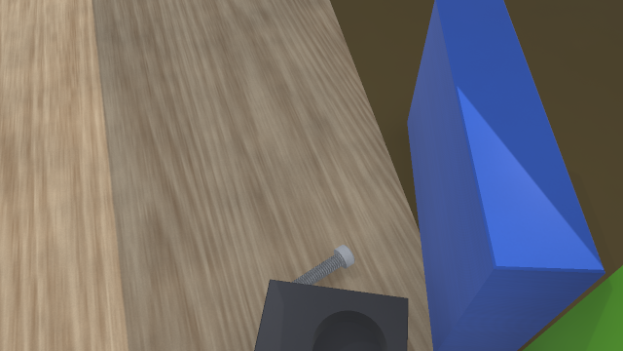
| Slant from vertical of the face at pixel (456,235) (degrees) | 0 degrees |
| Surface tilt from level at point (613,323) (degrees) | 90 degrees |
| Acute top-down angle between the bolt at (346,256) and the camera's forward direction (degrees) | 56 degrees |
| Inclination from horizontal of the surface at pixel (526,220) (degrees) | 0 degrees |
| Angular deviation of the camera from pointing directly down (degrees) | 37 degrees |
